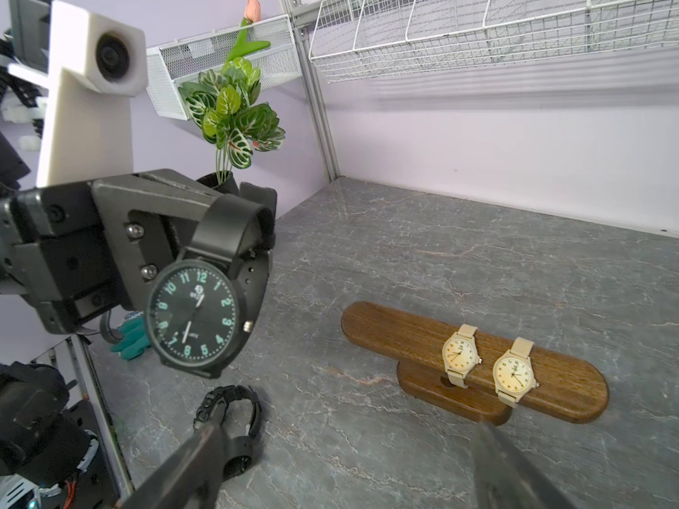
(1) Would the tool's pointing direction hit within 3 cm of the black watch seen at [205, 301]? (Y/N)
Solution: N
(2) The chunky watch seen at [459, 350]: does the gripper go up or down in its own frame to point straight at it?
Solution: Down
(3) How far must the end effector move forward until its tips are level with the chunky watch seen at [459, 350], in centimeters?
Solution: 17.6 cm
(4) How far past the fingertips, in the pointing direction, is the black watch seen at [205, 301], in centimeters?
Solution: 4.2 cm
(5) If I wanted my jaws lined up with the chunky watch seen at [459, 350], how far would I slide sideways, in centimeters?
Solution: Right: 10.9 cm
